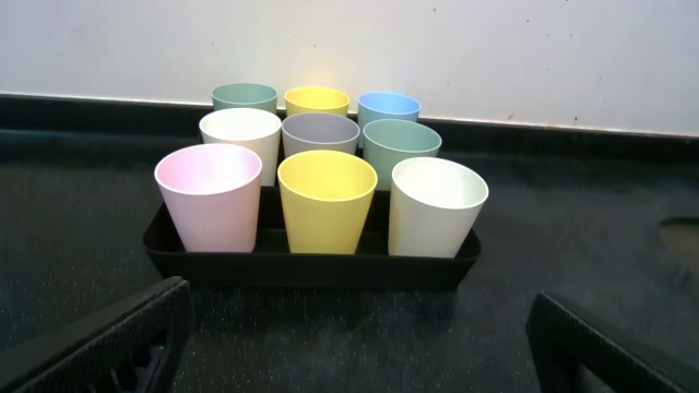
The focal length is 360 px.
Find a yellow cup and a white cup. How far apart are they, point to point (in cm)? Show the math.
Yellow cup: pixel (329, 179), depth ≈ 30.0 cm
White cup: pixel (438, 189), depth ≈ 30.7 cm
Gap in the image plane ≈ 9.5 cm
Depth gap = 30.7 - 30.0 = 0.7 cm
Distance = sqrt(gap in the image plane^2 + depth gap^2) = sqrt(9.5^2 + 0.7^2) = 9.5 cm
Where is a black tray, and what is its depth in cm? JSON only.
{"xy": [268, 266], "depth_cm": 26.4}
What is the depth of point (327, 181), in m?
0.301
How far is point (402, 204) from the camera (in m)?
0.264
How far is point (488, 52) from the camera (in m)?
0.452
